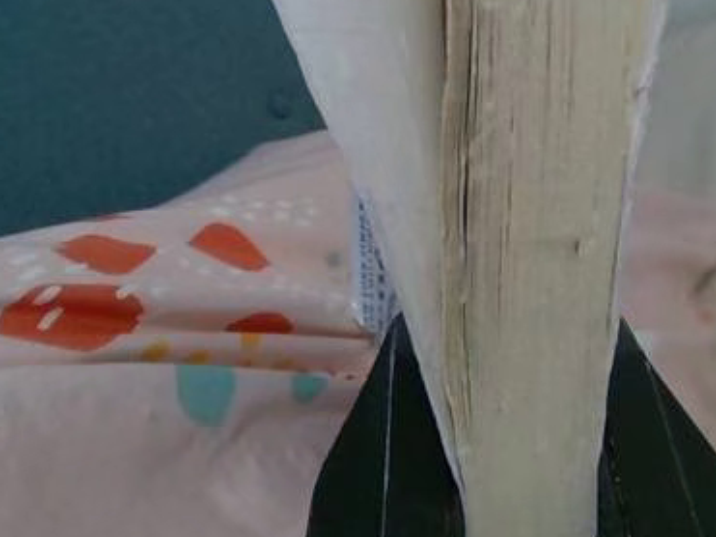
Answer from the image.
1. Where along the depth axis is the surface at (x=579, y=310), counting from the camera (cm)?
6.6 cm
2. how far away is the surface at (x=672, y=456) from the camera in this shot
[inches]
2.7 in
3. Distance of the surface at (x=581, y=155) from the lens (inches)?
2.5 in
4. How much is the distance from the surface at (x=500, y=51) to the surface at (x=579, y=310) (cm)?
2.3 cm
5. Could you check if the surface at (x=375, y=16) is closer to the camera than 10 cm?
yes
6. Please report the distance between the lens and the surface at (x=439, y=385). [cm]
6.9 cm
